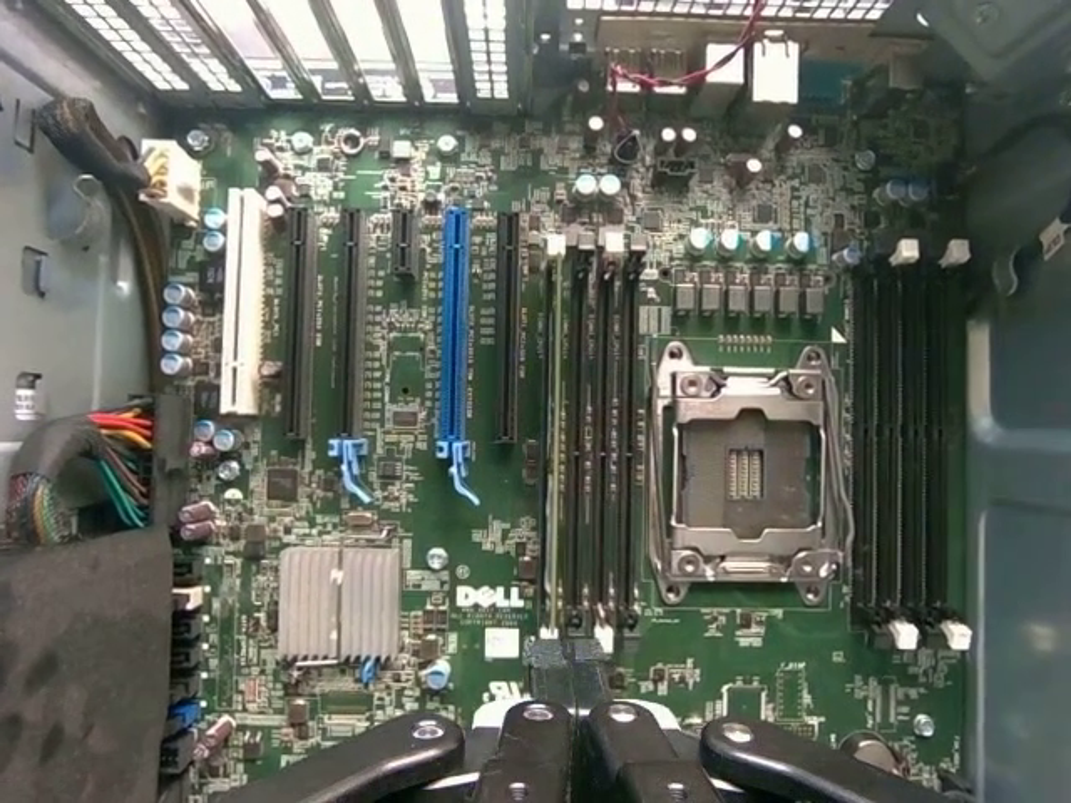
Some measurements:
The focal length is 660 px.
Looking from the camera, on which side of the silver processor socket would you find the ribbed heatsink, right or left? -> Left
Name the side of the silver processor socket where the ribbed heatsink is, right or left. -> Left
